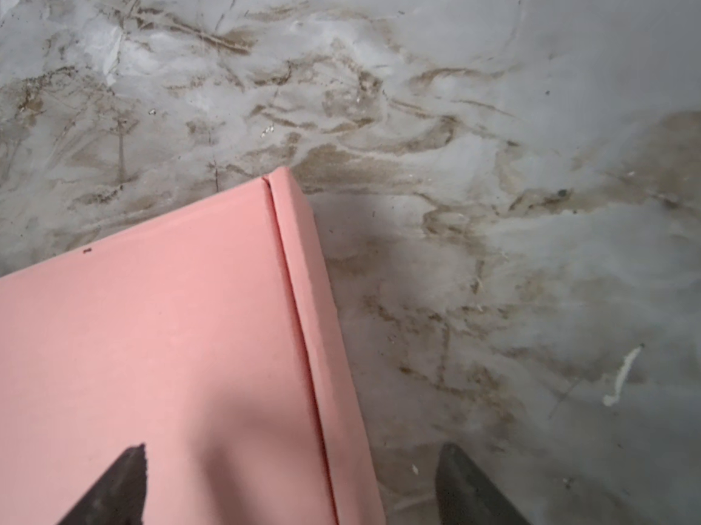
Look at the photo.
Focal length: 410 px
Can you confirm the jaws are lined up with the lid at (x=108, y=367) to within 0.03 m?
No
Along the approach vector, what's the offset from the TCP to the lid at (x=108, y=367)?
32 mm
